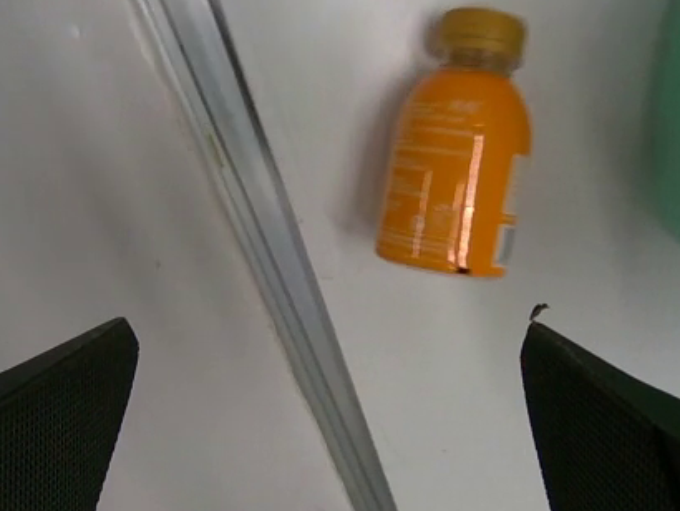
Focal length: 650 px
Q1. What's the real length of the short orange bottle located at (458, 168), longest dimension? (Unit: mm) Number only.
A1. 114

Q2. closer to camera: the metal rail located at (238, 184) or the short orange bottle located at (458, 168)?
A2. short orange bottle

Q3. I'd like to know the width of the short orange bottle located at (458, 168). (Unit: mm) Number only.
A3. 60

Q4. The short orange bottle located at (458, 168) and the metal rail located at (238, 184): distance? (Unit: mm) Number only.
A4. 117

